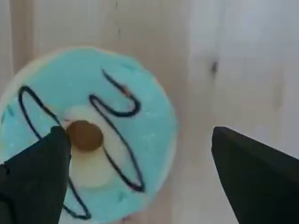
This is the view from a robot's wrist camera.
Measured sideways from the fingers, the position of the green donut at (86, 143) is 2.3 centimeters to the left.
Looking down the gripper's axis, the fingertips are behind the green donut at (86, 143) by 1.1 centimeters.
